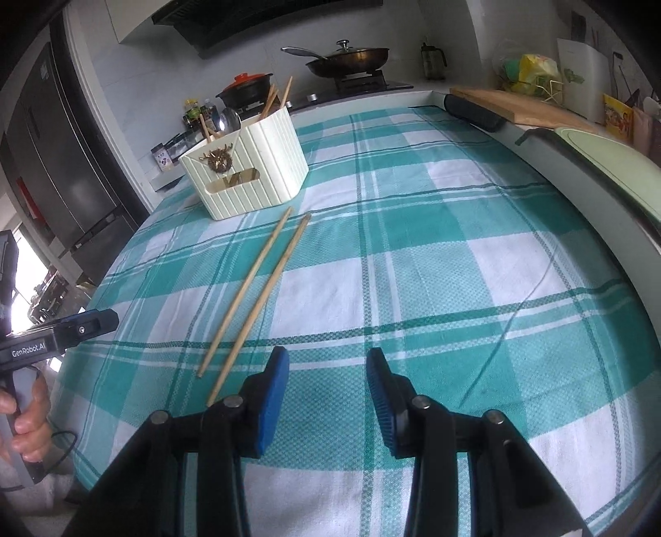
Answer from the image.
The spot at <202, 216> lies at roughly 418mm from the camera.
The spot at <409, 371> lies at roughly 150mm from the camera.
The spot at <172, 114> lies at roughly 838mm from the camera.
